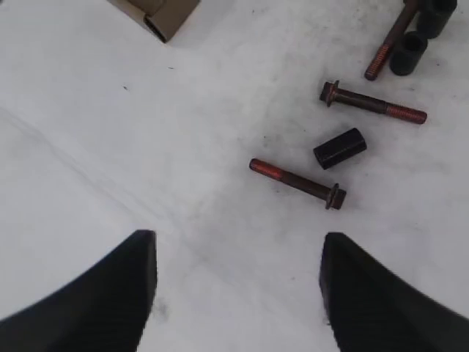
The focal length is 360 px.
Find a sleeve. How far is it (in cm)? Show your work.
Pixel: (341, 148)
Edge pixels: (317, 160), (363, 136)
Size in the image = √((363 - 317)² + (160 - 136)²) = 52 px
Actual size ≈ 3.5 cm
Depth = focal length · actual size / size in the image = 360 · 3.5 / 52 = 24.2 cm
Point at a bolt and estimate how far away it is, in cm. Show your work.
Pixel: (297, 182)
Edge pixels: (265, 161), (342, 201)
Size in the image = √((342 - 265)² + (201 - 161)²) = 87 px
Actual size ≈ 6.4 cm
Depth = focal length · actual size / size in the image = 360 · 6.4 / 87 = 26.5 cm
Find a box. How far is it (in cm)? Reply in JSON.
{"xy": [157, 15], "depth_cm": 28.4}
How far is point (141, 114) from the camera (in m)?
0.311
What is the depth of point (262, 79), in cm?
29.3
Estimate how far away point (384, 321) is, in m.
0.076
